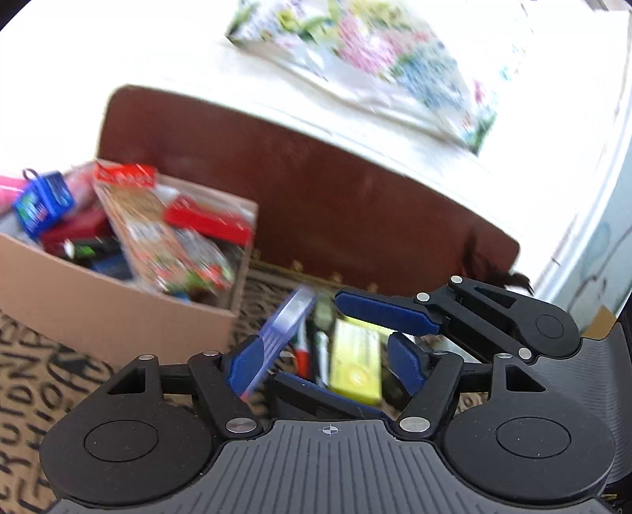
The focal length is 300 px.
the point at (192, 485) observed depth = 41 millimeters
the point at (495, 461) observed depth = 45 millimeters
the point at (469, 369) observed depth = 87 millimeters
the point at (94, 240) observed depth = 212 millimeters
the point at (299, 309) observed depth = 155 millimeters
